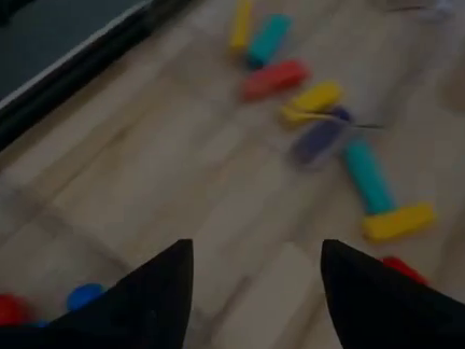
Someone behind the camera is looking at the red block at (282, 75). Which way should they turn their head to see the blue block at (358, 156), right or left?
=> Right
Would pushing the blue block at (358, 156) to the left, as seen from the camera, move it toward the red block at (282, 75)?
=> Yes
